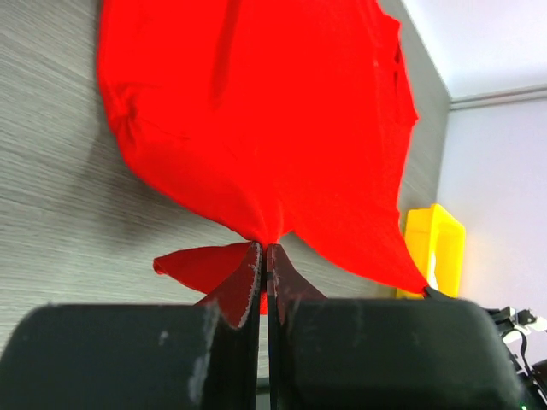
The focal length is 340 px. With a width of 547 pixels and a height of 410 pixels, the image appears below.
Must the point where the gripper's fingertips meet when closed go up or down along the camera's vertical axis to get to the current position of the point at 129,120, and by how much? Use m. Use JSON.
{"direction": "up", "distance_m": 0.086}

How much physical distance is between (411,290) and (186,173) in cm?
43.7

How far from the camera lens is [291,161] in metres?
0.41

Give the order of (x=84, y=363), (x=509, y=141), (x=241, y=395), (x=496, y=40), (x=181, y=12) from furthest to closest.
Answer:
1. (x=509, y=141)
2. (x=496, y=40)
3. (x=181, y=12)
4. (x=241, y=395)
5. (x=84, y=363)

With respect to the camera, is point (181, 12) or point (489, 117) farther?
point (489, 117)

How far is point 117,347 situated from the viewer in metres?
0.03

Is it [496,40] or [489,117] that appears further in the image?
[489,117]

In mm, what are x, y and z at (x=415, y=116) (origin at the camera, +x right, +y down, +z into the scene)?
(297, -189, 700)

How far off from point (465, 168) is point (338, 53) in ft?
1.98

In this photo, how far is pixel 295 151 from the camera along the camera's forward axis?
417 millimetres

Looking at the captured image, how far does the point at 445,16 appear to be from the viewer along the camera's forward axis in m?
0.69

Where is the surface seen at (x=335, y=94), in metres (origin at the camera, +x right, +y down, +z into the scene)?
(0.088, -0.162, 0.481)

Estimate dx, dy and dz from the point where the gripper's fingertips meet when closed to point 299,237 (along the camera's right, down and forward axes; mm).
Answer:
(37, 23, 297)

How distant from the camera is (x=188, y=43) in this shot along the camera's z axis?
0.995 feet

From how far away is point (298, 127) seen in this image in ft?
1.38

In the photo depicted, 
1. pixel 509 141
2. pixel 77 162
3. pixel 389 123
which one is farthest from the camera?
pixel 509 141

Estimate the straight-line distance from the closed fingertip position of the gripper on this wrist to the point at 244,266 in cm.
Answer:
4.0

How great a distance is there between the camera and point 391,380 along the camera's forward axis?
0.098 feet

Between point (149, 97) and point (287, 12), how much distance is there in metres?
0.23

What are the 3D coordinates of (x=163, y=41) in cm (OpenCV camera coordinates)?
(-9.5, -14.2, 28.6)

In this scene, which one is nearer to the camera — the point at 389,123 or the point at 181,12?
the point at 181,12

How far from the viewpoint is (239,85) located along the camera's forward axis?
0.34 meters

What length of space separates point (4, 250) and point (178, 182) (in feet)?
0.40

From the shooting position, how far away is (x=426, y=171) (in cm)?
79.8

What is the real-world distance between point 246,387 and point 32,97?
0.822ft

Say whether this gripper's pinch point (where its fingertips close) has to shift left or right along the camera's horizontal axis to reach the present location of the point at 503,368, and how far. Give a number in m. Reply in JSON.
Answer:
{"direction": "right", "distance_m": 0.025}

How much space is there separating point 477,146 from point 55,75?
965mm
